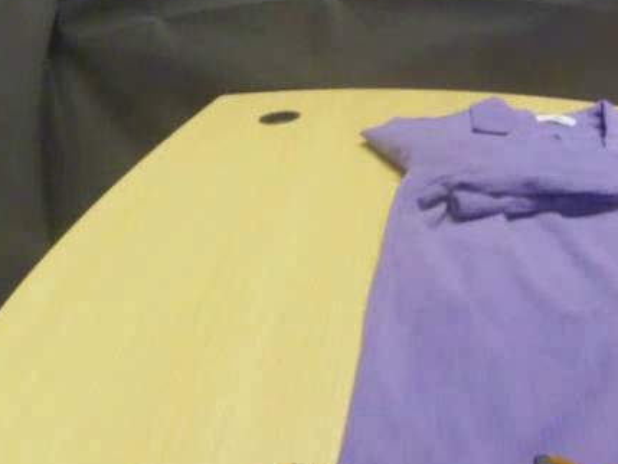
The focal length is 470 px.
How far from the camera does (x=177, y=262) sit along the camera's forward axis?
0.361 m

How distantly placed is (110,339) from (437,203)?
0.918 ft

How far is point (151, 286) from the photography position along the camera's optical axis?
1.109ft

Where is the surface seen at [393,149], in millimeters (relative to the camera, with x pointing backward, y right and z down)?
(-468, 85, -99)

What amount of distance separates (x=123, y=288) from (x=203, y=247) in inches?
3.05

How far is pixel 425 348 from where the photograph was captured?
24.5 cm

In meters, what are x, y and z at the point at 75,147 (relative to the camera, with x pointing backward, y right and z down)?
(-1.022, -0.586, -0.243)

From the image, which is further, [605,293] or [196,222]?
[196,222]

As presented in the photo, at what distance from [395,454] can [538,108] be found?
2.122ft

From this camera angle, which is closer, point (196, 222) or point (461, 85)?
point (196, 222)

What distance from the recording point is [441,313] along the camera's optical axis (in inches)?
10.47

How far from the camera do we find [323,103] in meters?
0.726

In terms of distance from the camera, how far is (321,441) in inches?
8.06

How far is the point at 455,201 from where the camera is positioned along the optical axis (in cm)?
35.9

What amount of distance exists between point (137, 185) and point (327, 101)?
1.190ft

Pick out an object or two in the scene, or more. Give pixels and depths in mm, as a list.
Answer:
- wooden table [151,324]: 300 mm
- purple buttoned garment [612,353]: 211 mm

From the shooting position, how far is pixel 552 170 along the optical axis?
358 millimetres

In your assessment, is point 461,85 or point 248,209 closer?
point 248,209
